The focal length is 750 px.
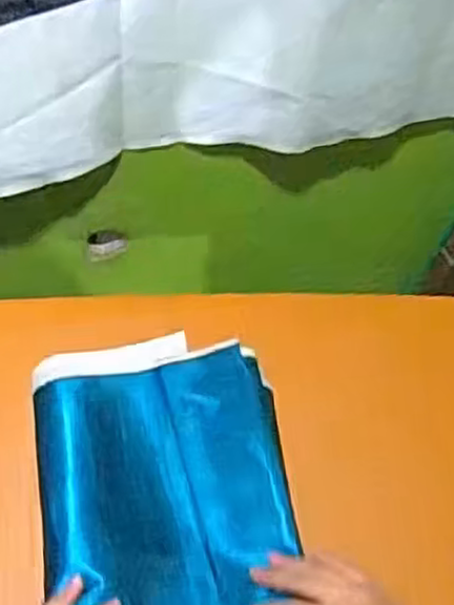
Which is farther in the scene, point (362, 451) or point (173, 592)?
point (362, 451)

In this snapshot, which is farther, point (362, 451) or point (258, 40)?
point (258, 40)

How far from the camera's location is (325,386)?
78.5 centimetres

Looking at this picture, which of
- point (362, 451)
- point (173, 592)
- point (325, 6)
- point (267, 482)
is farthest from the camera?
point (325, 6)

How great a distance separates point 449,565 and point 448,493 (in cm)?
6.8

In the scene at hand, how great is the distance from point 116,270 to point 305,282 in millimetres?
318

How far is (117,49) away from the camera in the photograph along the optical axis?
849 millimetres

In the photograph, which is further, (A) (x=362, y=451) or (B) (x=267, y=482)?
(A) (x=362, y=451)

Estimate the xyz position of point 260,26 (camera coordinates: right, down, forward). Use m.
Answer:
(0.033, -0.297, 0.874)

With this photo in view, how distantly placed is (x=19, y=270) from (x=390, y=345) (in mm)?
657

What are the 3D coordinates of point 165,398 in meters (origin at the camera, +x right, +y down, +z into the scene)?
(-0.056, 0.087, 0.668)

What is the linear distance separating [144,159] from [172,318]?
41.8 cm

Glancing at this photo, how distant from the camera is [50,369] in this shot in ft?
2.214

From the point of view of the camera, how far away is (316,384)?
788mm

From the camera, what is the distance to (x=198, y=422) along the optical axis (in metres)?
0.658

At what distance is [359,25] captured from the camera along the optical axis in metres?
0.892

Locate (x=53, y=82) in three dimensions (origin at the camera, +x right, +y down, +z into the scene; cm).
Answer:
(-19.1, -23.7, 84.2)

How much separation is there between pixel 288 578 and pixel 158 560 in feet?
0.343

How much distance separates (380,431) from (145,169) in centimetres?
59.8

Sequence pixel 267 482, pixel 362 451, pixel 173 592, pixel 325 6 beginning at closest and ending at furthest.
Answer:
pixel 173 592 → pixel 267 482 → pixel 362 451 → pixel 325 6

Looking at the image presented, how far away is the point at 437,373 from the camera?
0.751 metres

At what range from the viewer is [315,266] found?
4.225 ft

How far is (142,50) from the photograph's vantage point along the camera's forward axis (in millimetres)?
863
